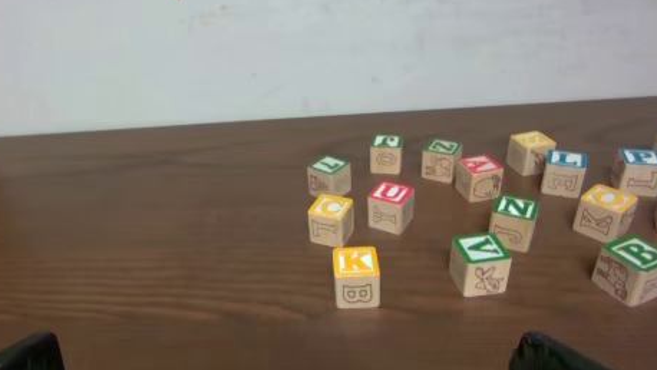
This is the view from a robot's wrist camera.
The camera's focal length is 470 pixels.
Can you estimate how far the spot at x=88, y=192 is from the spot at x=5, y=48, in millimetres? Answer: They're about 271 mm apart.
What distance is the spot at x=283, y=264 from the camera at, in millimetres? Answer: The depth is 366 mm.
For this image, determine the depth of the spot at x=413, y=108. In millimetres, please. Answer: Its depth is about 618 mm.
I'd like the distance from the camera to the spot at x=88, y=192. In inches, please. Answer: Its depth is about 18.9 in.
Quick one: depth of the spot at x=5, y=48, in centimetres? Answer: 57.6 cm or so.
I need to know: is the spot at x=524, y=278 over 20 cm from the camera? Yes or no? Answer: Yes
